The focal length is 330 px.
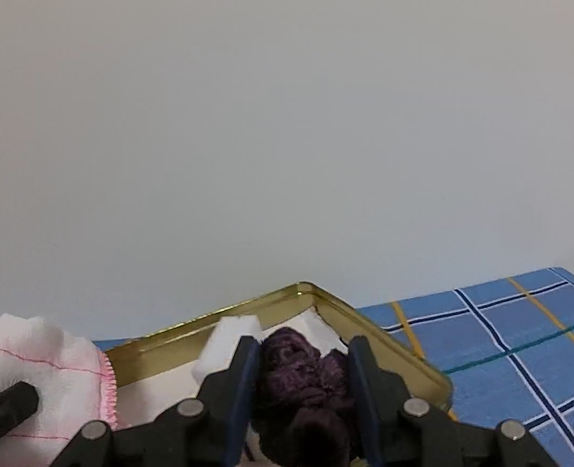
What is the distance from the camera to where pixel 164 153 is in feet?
0.966

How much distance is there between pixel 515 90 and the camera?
270 millimetres

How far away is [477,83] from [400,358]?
0.278 m

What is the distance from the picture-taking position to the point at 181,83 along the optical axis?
0.274 m

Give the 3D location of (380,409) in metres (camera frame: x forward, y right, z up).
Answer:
(0.074, 0.024, -0.046)

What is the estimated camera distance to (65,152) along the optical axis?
0.289m

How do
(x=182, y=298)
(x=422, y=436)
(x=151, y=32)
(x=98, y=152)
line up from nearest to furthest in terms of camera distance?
(x=422, y=436) → (x=151, y=32) → (x=98, y=152) → (x=182, y=298)

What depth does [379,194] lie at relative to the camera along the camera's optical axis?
1.012ft

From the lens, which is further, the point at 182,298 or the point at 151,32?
the point at 182,298

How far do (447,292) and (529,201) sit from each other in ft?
0.497

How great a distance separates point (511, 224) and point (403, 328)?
18.4cm

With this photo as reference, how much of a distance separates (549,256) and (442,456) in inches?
16.45

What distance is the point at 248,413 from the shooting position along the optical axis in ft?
0.290

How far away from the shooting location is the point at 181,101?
280 mm

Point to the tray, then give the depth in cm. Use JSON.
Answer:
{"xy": [401, 358], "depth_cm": 20.5}

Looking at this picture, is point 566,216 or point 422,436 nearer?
point 422,436

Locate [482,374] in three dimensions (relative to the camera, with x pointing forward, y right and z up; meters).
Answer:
(0.208, 0.155, -0.109)

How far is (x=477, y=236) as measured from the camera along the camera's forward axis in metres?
0.321
